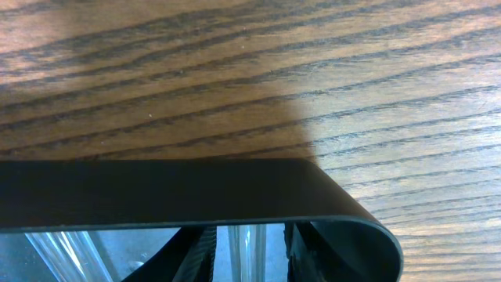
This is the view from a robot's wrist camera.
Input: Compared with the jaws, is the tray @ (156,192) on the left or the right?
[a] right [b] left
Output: b
